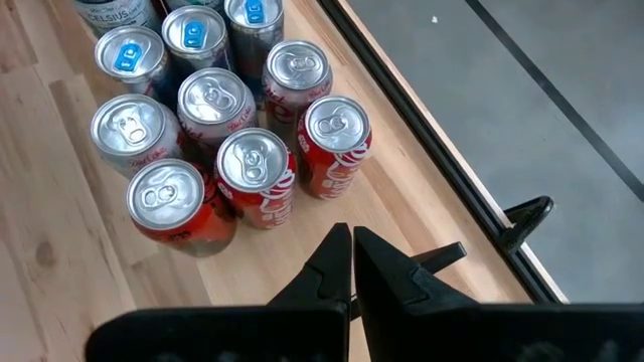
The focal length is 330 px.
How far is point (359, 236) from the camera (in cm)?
9.2
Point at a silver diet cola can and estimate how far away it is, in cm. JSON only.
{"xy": [215, 110], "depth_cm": 26.2}
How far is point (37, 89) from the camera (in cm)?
42.8
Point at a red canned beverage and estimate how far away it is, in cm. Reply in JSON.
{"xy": [256, 160], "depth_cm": 25.1}
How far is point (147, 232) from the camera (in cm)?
23.3
